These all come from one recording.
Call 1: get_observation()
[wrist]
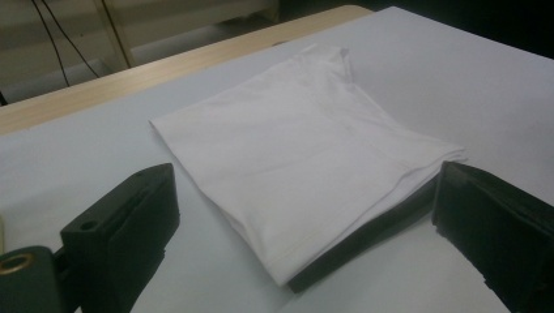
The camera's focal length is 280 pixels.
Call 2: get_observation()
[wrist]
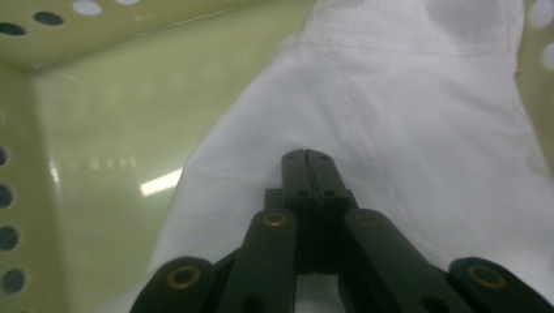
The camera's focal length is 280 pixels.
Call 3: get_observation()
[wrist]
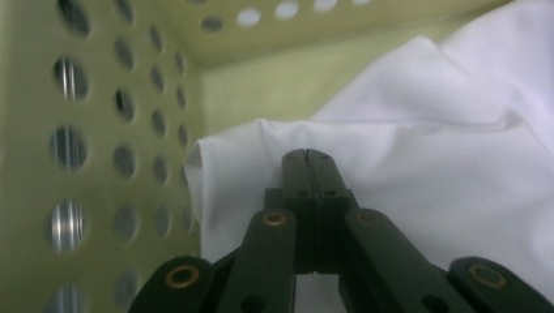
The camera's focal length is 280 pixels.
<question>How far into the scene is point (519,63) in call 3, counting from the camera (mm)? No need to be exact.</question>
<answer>106</answer>
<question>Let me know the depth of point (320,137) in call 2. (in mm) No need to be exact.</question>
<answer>95</answer>
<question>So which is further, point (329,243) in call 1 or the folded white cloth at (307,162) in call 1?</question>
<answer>folded white cloth at (307,162) in call 1</answer>
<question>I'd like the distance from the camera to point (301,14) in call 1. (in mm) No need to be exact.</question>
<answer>1417</answer>
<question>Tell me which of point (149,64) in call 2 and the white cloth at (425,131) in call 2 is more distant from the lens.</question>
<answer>point (149,64) in call 2</answer>
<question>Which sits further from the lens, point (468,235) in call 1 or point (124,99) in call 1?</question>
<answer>point (124,99) in call 1</answer>
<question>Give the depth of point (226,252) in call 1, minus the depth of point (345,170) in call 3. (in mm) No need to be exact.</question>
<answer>106</answer>
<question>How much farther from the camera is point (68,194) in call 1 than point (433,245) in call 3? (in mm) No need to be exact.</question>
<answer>146</answer>
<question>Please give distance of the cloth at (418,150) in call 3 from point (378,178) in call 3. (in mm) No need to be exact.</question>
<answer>15</answer>
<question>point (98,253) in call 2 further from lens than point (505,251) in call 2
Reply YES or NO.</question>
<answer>YES</answer>
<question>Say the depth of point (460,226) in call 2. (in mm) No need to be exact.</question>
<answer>88</answer>
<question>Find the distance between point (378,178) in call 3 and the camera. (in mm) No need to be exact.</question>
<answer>90</answer>
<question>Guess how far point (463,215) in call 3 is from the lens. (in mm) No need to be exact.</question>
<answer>85</answer>
